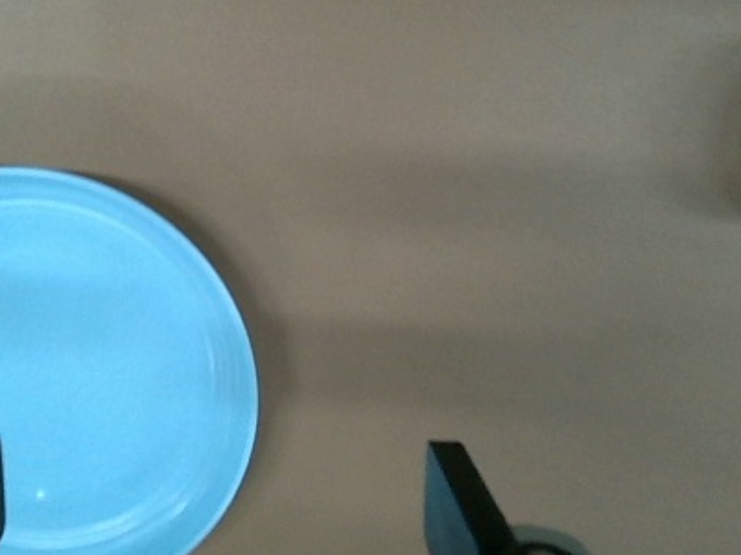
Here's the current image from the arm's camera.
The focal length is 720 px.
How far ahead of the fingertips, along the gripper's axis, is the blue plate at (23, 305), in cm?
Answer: 15.4 centimeters.
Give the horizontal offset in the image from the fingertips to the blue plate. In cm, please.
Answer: Left: 9.6 centimeters.
